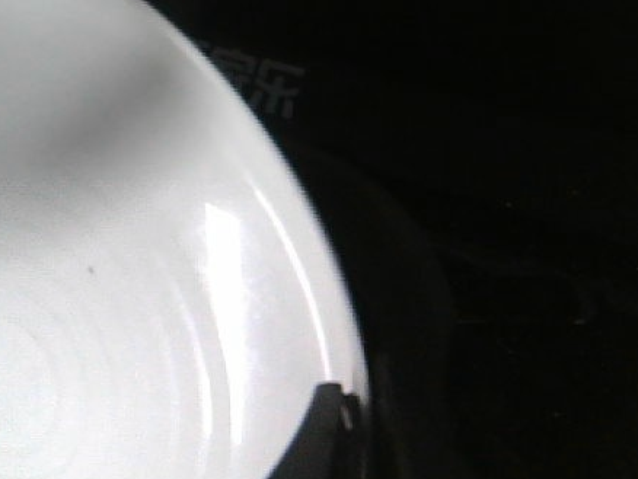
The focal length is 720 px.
[INFO] point (461, 415) camera depth: 0.181 metres
[INFO] true distance point (494, 2) to point (627, 67): 0.038 metres
[INFO] point (353, 86) camera depth: 0.195 metres
[INFO] range offset point (494, 2) behind point (101, 224): 0.042 metres
[INFO] camera-to-point (249, 299) distance: 0.138 metres
[INFO] point (283, 93) distance from viewpoint: 0.200 metres
[INFO] point (627, 67) distance from viewpoint: 0.177 metres
[INFO] est. distance point (249, 299) to point (461, 415): 0.074 metres
